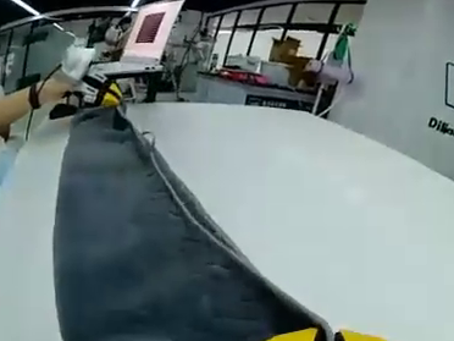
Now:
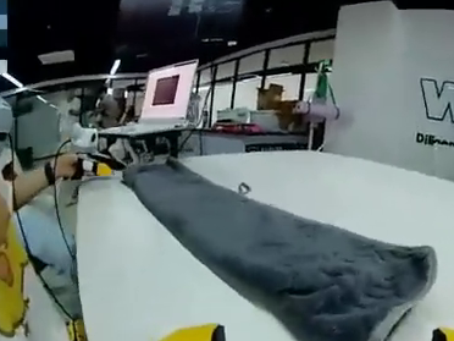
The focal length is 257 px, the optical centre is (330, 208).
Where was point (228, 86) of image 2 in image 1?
[249, 33]
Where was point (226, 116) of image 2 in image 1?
[236, 62]
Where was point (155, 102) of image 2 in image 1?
[138, 39]
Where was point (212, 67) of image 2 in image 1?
[236, 12]
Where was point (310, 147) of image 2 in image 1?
[315, 109]
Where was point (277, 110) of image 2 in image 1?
[290, 65]
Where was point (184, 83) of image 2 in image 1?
[167, 22]
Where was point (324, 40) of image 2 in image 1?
[354, 4]
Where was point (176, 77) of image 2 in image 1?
[161, 14]
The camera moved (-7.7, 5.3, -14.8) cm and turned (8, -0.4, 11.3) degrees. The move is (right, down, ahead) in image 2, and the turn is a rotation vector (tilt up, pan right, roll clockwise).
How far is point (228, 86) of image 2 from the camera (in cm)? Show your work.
Match in image 1: (249, 33)
Lens distortion: too large to triangulate
Depth ≈ 498.8 cm
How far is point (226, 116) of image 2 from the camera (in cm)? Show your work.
Match in image 1: (236, 62)
Lens distortion: too large to triangulate
Depth ≈ 296.0 cm
